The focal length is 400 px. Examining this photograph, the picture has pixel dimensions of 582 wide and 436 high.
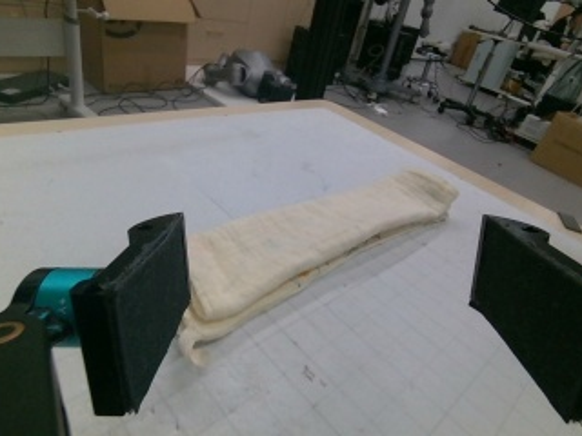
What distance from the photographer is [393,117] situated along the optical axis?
3.120m

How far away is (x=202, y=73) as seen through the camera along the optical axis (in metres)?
2.710

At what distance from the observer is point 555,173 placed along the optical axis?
2745 mm

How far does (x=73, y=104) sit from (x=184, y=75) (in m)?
0.875

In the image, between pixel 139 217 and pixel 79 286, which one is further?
pixel 139 217

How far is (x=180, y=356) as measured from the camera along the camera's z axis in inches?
8.39

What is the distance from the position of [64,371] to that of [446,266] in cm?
28.7

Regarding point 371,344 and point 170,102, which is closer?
point 371,344

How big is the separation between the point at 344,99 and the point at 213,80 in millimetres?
1152

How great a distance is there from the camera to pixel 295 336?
0.788 ft

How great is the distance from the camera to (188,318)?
219 mm

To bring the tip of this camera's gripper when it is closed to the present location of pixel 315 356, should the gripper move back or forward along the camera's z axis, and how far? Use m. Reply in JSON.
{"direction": "forward", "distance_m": 0.118}

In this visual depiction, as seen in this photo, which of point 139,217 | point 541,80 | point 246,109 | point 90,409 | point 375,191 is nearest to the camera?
point 90,409

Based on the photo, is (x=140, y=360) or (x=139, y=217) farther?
(x=139, y=217)

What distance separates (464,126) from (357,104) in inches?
37.36

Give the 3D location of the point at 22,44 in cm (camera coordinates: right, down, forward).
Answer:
(-108.6, -70.3, 159.0)

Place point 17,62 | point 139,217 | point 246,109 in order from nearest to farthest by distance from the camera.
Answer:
point 139,217, point 246,109, point 17,62

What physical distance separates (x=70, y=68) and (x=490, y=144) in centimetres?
283.9

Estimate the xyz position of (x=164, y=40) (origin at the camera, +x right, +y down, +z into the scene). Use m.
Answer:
(-0.737, -1.035, 2.298)

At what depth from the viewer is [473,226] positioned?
0.412 metres

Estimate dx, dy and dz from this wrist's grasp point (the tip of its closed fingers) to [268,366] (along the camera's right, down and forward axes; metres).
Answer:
(-0.023, 0.075, 0.106)

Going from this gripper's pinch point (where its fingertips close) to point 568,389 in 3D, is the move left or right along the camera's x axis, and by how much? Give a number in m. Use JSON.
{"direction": "right", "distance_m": 0.039}

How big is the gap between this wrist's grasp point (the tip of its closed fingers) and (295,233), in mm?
185

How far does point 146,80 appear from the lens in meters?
2.355

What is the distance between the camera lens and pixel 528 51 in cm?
361.8

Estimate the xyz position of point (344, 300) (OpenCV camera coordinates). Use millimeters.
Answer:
(38, 58, 277)

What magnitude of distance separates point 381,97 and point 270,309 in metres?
3.551
